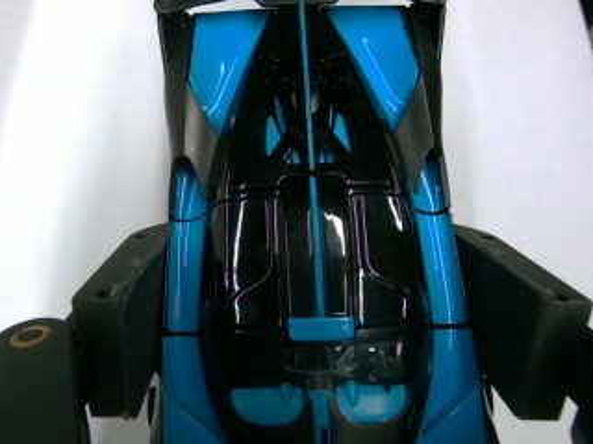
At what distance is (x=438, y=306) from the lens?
7.3 centimetres

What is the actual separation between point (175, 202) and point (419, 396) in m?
0.057

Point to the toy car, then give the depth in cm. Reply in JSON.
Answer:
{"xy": [310, 243], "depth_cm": 7.4}

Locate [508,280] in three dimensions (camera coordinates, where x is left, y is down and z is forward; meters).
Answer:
(-0.035, 0.010, 0.068)

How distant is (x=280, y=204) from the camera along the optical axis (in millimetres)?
76

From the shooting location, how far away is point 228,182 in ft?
0.257

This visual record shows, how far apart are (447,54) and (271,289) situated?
5.18 inches

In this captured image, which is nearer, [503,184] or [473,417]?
[473,417]

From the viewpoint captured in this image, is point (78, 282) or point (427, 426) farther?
point (78, 282)

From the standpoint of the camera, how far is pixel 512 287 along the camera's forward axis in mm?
67

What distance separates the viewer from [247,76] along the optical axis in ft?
0.279

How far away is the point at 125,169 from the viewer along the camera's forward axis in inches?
5.61

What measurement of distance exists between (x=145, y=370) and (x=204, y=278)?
0.061 ft

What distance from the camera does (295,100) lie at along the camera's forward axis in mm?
83

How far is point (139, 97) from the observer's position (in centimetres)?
15.0

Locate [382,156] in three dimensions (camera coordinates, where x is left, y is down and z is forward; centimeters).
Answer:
(-1.7, -1.3, 8.2)

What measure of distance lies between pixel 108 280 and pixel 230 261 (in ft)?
0.069
